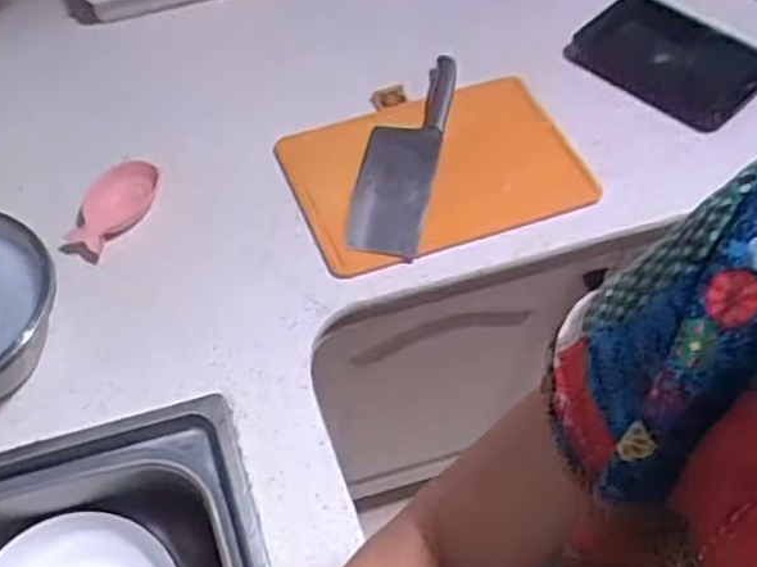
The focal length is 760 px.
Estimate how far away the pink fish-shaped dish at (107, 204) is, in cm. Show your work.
Opposite edges: (152, 163), (69, 246)
True size ≈ 12.0 cm
Size in pixels = √((152 - 69)² + (246 - 163)²) = 117 px
Distance from the camera = focal length · true size / size in pixels = 760 · 12.0 / 117 = 77.9 cm
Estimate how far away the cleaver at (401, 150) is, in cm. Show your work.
Opposite edges: (443, 54), (396, 257)
True size ≈ 22.4 cm
Size in pixels = √((443 - 396)² + (257 - 54)²) = 208 px
Distance from the camera = focal length · true size / size in pixels = 760 · 22.4 / 208 = 81.8 cm
